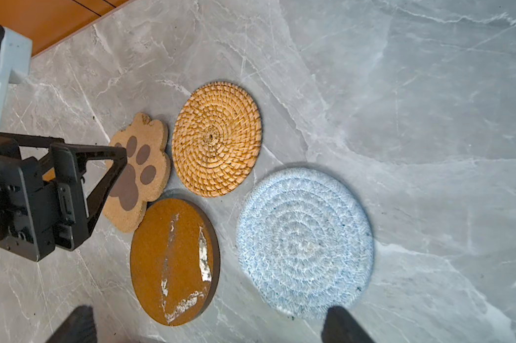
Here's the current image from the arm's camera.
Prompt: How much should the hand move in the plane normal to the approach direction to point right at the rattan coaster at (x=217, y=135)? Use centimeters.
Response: You'd move 0.6cm right and 5.9cm down.

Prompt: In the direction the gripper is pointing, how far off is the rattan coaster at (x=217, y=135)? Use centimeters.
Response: Estimated 22.6cm.

